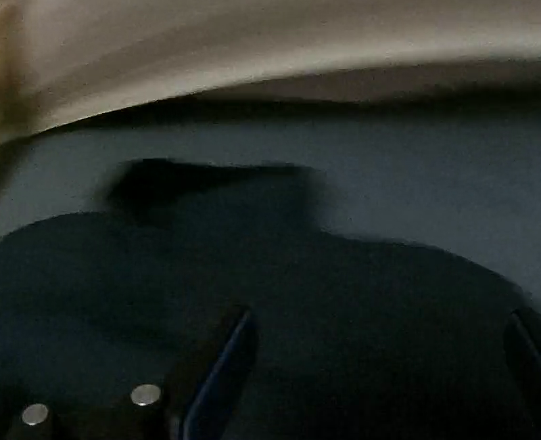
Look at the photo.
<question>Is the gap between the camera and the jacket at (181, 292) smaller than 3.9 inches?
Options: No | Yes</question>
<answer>No</answer>
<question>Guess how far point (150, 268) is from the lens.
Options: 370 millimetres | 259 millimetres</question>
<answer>259 millimetres</answer>
